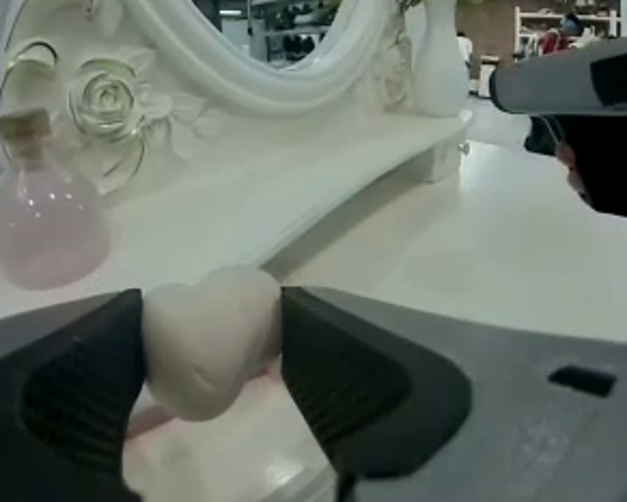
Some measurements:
Report the depth value at pixel (419, 261). Roughly 14.5 inches.
Report the depth value at pixel (432, 251). Roughly 15.2 inches.
Report the depth value at pixel (220, 248). Roughly 8.6 inches.
Report the depth value at pixel (5, 233). Roughly 5.4 inches.
Report the depth value at pixel (434, 205). Roughly 18.6 inches.
Report the depth value at pixel (307, 70). Roughly 14.5 inches.
Pixel (220, 248) is how far from pixel (419, 261)? Roughly 9.0 inches.
What's the distance to pixel (470, 231) from the camera position? Roughly 16.5 inches.
